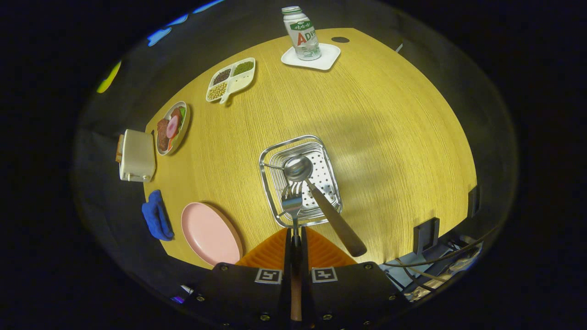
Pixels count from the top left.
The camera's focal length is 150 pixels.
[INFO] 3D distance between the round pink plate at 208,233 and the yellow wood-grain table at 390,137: 47.3 cm
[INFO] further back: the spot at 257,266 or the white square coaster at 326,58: The white square coaster at 326,58
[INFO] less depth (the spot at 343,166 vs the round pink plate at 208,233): The spot at 343,166
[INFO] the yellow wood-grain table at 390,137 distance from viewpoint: 22.5 cm
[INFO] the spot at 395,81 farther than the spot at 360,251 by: 14.0 cm
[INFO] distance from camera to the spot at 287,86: 28.1 cm
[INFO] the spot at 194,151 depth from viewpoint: 32.5 cm
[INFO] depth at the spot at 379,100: 23.3 cm
